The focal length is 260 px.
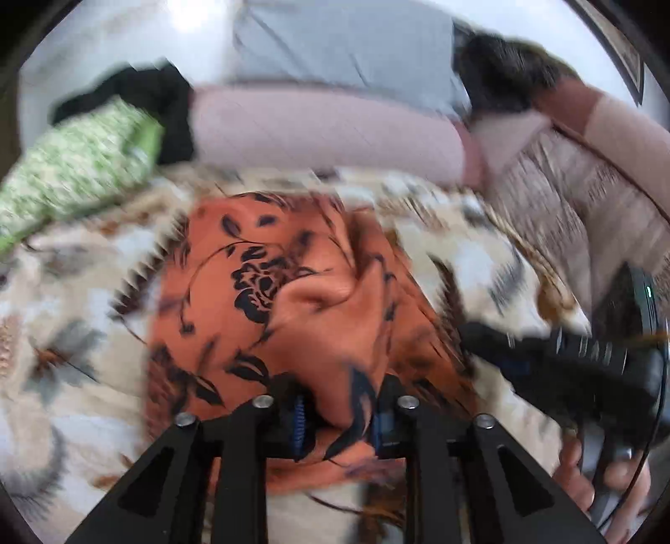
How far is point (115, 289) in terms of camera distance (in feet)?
0.799

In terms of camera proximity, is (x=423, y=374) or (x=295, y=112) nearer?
(x=423, y=374)

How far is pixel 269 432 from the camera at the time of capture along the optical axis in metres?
0.073

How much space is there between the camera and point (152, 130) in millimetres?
373

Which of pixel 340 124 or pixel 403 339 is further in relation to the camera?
pixel 340 124

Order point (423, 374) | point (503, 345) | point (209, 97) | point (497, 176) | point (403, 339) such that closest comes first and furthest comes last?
point (503, 345) < point (423, 374) < point (403, 339) < point (209, 97) < point (497, 176)

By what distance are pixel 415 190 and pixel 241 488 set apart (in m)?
0.572

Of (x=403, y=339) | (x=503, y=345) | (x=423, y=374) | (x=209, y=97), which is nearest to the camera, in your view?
(x=503, y=345)

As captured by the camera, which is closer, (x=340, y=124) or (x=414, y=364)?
(x=414, y=364)

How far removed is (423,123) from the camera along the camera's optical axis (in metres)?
0.494

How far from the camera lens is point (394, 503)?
0.484 ft

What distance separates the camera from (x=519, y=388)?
6.10 inches

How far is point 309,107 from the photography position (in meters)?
0.434

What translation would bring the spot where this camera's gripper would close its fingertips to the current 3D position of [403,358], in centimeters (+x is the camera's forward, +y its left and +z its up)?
(8.6, -6.2, -2.8)

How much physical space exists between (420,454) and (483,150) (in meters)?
0.793

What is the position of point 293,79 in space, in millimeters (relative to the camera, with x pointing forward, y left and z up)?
(441, 92, 478)

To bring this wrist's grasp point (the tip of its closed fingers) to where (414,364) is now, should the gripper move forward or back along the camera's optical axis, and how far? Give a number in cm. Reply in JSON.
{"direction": "forward", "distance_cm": 8.1}

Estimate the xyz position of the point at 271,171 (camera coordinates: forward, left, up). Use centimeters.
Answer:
(46.2, 12.3, 23.2)

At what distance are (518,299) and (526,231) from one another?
0.710 feet

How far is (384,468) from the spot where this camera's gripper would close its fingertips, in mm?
120

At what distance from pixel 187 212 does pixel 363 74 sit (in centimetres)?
50.2

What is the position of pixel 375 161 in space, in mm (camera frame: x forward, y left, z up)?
(489, -87, 267)

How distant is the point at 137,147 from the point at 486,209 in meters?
0.789

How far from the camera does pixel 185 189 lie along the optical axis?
39.3 cm

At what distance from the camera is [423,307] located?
10.16 inches

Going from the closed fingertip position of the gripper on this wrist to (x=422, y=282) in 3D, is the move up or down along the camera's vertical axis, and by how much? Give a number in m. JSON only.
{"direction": "up", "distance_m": 0.043}

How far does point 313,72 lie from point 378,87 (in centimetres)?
15.9
